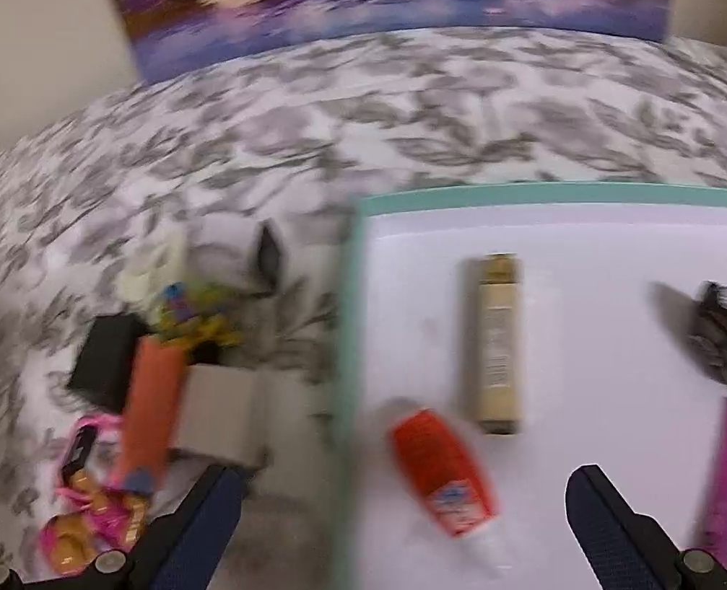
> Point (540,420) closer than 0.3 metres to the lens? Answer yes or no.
Yes.
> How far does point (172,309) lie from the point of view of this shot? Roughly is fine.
0.21 metres.
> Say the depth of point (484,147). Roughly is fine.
0.27 metres.
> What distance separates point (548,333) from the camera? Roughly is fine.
0.19 metres.
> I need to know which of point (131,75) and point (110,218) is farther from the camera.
Point (131,75).
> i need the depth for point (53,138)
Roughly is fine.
0.48 metres.
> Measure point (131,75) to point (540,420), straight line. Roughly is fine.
0.63 metres.
